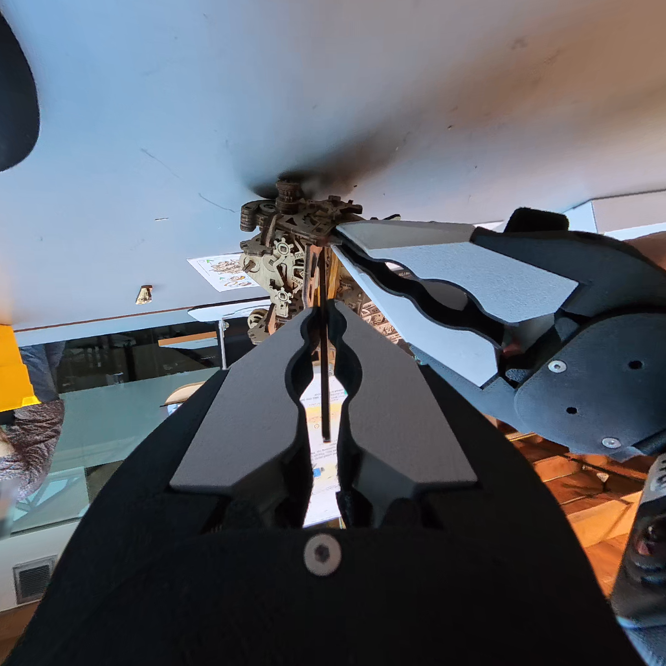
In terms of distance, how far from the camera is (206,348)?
384.0cm

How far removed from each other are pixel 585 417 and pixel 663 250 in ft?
0.259

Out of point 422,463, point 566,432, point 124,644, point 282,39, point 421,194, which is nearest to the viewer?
point 124,644

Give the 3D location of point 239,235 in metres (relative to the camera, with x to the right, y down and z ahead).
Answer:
(-0.069, -0.072, 0.232)

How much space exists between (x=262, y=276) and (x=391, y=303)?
7.8cm

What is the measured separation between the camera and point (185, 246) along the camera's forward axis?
234 mm

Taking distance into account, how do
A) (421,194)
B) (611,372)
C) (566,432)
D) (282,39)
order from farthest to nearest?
(421,194)
(566,432)
(611,372)
(282,39)

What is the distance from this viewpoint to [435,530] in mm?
54

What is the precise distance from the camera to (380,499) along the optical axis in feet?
0.229

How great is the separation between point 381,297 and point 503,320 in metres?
0.054

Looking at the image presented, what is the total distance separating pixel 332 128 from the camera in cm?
13.4

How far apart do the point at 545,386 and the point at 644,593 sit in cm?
7.4

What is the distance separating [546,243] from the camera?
0.375 feet

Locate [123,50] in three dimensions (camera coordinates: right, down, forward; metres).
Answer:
(-0.058, -0.078, 0.086)

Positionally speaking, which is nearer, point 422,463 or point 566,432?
point 422,463

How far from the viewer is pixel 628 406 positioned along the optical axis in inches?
4.92

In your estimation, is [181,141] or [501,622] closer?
[501,622]

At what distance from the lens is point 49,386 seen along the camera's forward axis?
2.597 metres

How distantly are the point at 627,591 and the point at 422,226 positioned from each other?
0.431 feet

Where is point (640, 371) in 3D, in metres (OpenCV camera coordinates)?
(0.111, 0.014, 0.117)

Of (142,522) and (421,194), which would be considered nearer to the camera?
(142,522)

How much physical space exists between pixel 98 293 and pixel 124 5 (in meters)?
0.307

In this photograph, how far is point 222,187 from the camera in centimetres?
16.4
